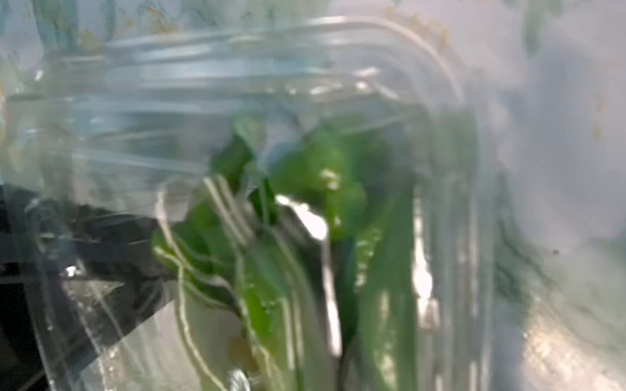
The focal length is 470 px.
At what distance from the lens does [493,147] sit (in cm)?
11.4

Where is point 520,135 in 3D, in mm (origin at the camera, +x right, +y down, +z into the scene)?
(50, -13, 109)

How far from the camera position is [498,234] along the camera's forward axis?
0.388ft

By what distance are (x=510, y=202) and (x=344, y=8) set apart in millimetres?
68

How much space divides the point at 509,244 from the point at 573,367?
32mm

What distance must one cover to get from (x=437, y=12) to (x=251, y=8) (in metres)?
0.066

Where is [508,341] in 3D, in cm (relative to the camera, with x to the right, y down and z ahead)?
(5.3, 3.7, 12.3)

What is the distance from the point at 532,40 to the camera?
10.3cm

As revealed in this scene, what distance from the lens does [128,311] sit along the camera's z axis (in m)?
0.161

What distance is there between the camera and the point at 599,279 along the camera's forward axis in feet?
0.345

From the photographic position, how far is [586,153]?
0.101m

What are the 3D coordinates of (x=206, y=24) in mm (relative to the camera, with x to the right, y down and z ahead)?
(-38, -58, 172)

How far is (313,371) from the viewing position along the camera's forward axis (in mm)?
105

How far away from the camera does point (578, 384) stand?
0.372 feet

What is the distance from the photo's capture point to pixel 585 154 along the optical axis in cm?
10.1

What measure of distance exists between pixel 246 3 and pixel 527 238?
111 mm

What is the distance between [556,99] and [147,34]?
0.160 meters
